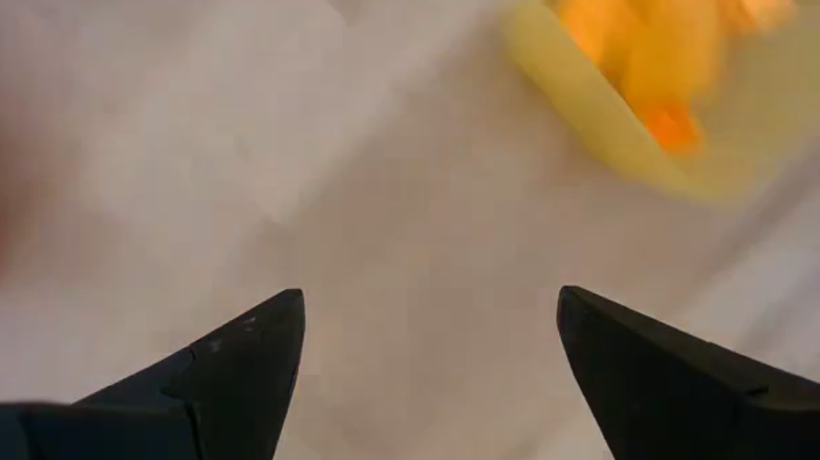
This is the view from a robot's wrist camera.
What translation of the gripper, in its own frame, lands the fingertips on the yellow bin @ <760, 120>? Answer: 192 mm right, then 32 mm up, then 148 mm forward
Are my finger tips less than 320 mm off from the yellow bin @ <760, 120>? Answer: yes
